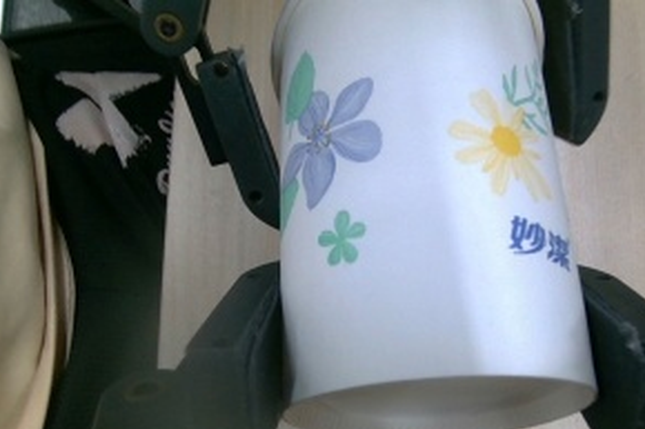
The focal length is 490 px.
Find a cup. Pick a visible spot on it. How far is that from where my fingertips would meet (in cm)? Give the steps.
Where the fingertips would meet: pixel (417, 294), depth ≈ 11.2 cm
Cup: pixel (421, 247), depth ≈ 6.3 cm
Forward = object depth - fingertip depth = 6.3 - 11.2 = -4.9 cm
Right of the fingertips ≈ -0.3 cm
Down from the fingertips ≈ -0.9 cm
Distance = sqrt(forward^2 + right^2 + down^2) = sqrt((-4.9)^2 + (-0.3)^2 + (-0.9)^2) = 5.0 cm
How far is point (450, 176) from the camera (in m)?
0.068
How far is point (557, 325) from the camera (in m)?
0.067
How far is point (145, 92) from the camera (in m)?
0.302
